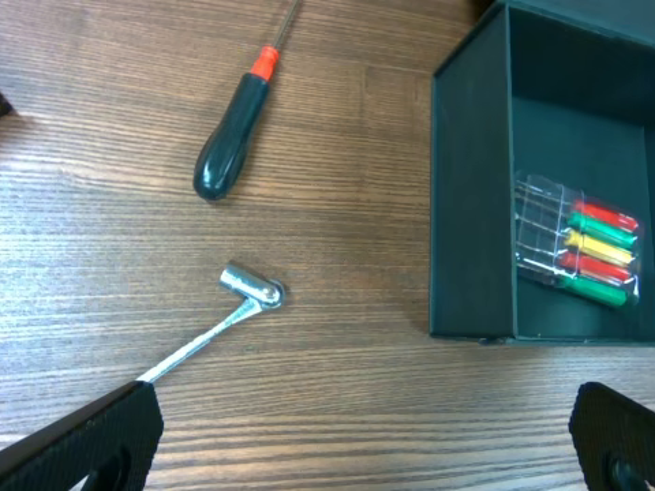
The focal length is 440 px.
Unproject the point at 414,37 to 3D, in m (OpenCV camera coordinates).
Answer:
(0.061, -0.145, 0.304)

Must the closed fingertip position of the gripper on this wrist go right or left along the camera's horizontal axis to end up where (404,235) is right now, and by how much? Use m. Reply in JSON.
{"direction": "right", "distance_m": 0.041}

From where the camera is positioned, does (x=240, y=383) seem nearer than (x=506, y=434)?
Yes

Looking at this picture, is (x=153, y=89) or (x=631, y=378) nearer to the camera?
(x=153, y=89)

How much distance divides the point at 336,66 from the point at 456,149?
0.310 feet

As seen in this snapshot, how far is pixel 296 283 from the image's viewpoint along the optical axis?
257 mm

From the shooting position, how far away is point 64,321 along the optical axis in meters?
0.227

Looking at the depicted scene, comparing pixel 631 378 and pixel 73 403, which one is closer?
pixel 73 403

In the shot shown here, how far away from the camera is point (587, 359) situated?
29.6 cm

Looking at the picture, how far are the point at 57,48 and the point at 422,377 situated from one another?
27.3 centimetres

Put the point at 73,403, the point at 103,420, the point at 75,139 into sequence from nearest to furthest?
the point at 103,420
the point at 73,403
the point at 75,139

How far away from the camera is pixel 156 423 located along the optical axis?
98 millimetres

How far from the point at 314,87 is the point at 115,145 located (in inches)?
4.67

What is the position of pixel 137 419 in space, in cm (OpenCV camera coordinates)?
(-3.7, 3.4, 9.0)

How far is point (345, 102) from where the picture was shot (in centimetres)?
28.3

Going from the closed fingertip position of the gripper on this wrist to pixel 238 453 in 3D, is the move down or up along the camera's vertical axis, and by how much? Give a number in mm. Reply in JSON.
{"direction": "down", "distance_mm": 74}

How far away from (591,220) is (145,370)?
0.293m

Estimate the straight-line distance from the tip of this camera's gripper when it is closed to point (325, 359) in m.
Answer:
0.162

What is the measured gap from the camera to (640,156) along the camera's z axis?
336mm

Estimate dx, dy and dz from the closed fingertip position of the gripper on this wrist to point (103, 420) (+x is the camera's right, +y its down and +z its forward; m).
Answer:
(-0.047, -0.004, -0.015)

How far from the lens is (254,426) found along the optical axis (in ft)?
0.783

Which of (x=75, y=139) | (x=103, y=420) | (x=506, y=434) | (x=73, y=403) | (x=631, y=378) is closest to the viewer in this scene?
(x=103, y=420)

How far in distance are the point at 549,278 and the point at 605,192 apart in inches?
3.82

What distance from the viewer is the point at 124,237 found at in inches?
9.44

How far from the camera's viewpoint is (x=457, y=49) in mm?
266

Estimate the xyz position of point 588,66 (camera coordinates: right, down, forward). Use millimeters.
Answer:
(174, -120, 278)

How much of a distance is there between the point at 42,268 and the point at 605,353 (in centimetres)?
35.2
